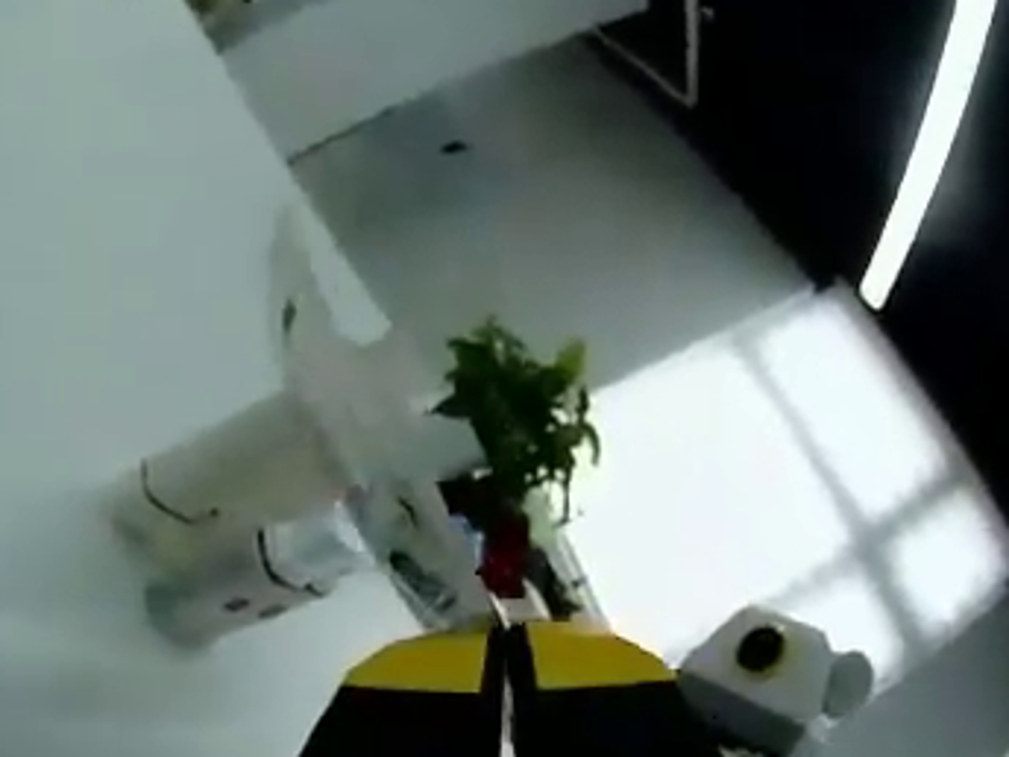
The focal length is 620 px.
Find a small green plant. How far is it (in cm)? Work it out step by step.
Pixel: (529, 406)
Opposite edges: (501, 500), (533, 354)
Span in pixels = √((533 - 501)² + (500 - 354)²) = 149 px
Actual span ≈ 28.3 cm
Depth = focal length · actual span / span in pixels = 620 · 28.3 / 149 = 117.8 cm
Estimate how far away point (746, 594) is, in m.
2.15
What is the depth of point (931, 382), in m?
2.35
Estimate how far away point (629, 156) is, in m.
3.15
